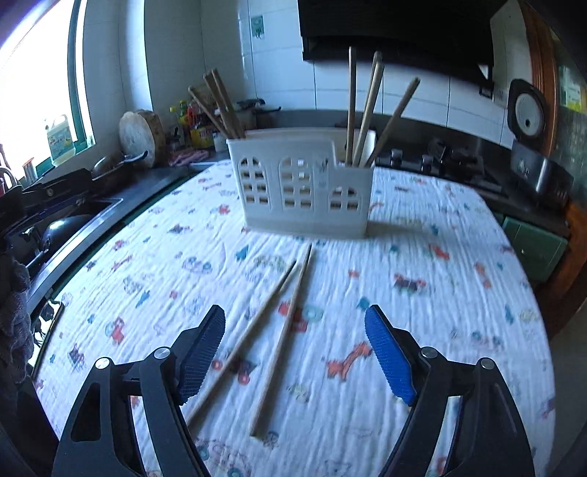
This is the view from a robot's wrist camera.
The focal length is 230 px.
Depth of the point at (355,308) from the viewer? About 0.225 metres from the camera.
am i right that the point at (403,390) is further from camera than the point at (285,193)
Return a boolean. False
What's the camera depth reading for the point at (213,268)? Close to 0.290 metres.
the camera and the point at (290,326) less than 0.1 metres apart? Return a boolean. False
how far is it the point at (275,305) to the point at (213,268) About 0.108 metres.
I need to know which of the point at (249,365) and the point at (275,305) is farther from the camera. The more distant is the point at (275,305).
